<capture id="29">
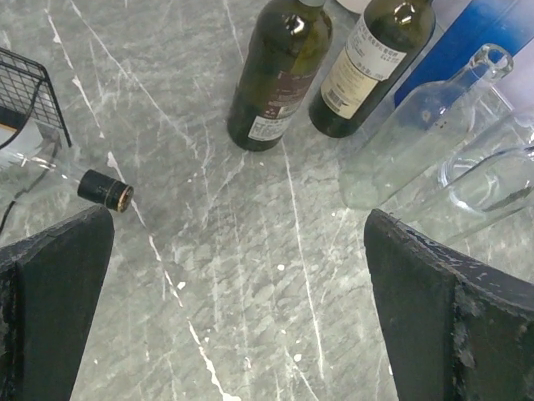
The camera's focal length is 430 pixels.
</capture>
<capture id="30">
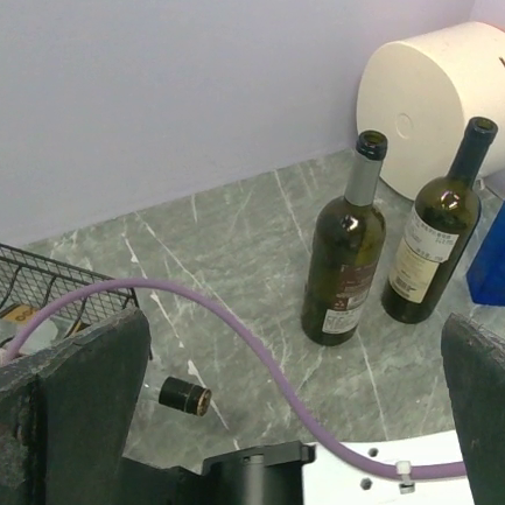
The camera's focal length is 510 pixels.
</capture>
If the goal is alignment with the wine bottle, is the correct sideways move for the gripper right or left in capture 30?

Right.

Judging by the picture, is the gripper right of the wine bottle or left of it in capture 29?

Right.

